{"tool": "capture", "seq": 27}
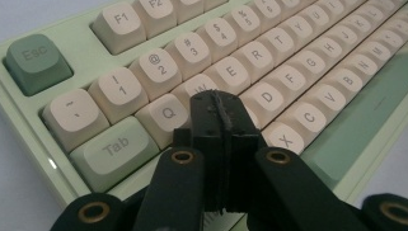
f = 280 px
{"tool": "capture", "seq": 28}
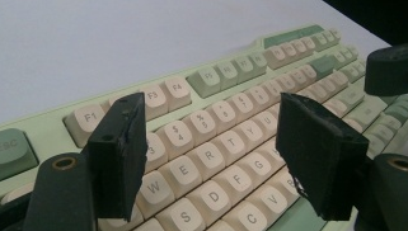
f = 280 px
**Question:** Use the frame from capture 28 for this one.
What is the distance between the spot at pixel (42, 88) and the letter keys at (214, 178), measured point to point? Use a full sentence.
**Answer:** The segment joining the spot at pixel (42, 88) and the letter keys at (214, 178) has a length of 131 millimetres.

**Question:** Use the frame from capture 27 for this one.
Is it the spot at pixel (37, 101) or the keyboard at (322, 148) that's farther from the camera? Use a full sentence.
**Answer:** Depth comparison of the spot at pixel (37, 101) and the keyboard at (322, 148): the farther is the keyboard at (322, 148).

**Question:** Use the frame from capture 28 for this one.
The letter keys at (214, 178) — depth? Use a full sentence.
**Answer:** Seen from the camera, the letter keys at (214, 178) lies at a depth of 147 millimetres.

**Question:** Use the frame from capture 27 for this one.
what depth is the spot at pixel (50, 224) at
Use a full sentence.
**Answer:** In camera coordinates, the spot at pixel (50, 224) has a depth of 106 millimetres.

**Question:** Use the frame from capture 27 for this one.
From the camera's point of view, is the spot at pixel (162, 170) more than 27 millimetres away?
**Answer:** yep

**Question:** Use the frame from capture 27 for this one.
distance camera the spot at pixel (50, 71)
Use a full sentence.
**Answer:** Relative to the camera, the spot at pixel (50, 71) sits at a depth of 97 millimetres.

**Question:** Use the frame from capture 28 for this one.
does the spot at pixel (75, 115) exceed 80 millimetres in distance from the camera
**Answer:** yep

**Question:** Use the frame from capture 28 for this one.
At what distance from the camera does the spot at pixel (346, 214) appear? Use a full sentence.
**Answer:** The camera is separated from the spot at pixel (346, 214) by 75 millimetres.

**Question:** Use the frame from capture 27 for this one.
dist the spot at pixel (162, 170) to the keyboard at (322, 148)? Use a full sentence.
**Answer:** The distance separating the spot at pixel (162, 170) and the keyboard at (322, 148) is roughly 83 millimetres.

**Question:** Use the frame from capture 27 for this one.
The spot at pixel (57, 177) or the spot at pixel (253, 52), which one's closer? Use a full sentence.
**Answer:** Of the spot at pixel (253, 52) and the spot at pixel (57, 177), nearest the camera position is the spot at pixel (57, 177).

